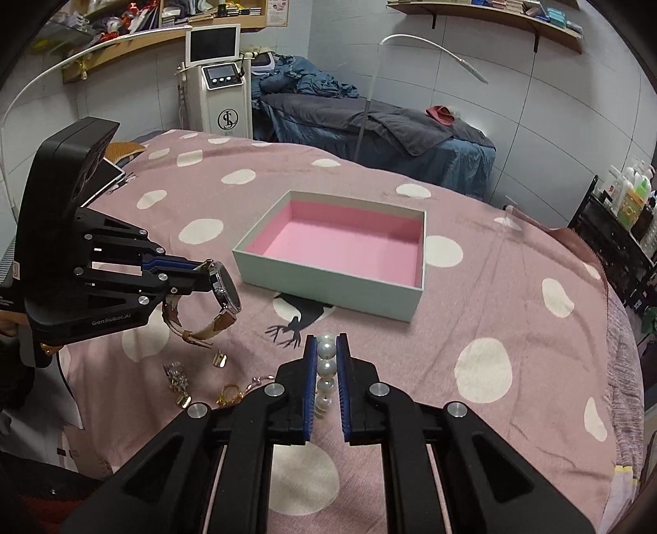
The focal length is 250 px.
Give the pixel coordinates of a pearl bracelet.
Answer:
(326, 365)

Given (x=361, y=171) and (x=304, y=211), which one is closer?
(x=304, y=211)

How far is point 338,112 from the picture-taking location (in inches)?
39.61

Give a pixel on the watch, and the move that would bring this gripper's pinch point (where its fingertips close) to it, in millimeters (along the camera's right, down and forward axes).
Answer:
(224,289), offset (-71, -28, 31)

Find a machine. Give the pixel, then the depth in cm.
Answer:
(224, 102), 111.7 cm

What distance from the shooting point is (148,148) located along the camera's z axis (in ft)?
2.047

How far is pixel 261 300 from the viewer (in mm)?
268

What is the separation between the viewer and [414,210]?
0.312 metres

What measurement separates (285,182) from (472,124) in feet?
4.185

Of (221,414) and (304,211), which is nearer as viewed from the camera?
(221,414)

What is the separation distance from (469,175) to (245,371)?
1.038 meters

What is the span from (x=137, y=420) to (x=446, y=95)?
1.770m

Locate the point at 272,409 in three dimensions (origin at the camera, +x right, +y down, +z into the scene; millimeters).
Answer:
(-17, 41, 69)

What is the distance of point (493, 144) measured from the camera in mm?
1001

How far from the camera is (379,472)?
0.461 ft

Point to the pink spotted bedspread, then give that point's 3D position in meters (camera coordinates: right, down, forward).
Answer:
(513,311), at (0.219, 0.041, 0.237)

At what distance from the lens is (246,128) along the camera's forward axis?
4.359 ft

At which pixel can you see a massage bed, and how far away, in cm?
(370,127), 81.2 cm

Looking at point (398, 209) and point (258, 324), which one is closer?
point (258, 324)

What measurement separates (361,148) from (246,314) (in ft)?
2.859

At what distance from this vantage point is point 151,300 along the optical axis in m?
0.127

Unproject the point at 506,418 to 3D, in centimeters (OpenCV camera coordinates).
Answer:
(15.9, 12.7, 15.6)
